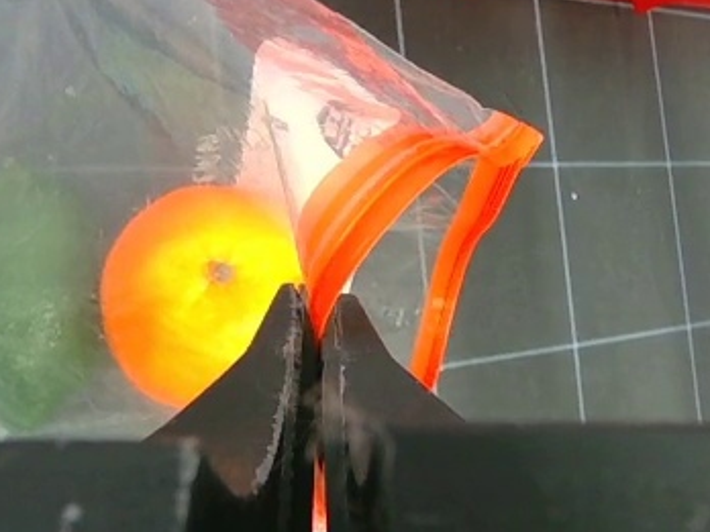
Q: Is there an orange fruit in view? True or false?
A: true
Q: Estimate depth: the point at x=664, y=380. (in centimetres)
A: 51.7
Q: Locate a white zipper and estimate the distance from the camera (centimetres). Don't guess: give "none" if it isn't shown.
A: none
